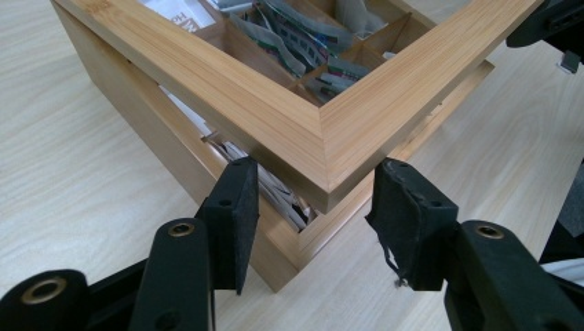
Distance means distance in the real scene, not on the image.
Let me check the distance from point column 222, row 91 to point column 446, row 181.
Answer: 9 inches.
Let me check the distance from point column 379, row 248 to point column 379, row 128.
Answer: 6 inches.
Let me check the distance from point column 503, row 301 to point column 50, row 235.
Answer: 9 inches.
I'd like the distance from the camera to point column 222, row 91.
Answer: 4 inches.
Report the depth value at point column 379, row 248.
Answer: 9 inches.
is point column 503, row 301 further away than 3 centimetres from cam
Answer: Yes.
